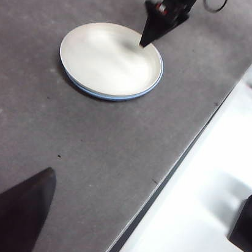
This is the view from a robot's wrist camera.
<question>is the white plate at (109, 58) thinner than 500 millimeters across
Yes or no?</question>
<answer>Yes.</answer>
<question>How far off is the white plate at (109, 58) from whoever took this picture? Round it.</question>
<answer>About 59 centimeters.</answer>
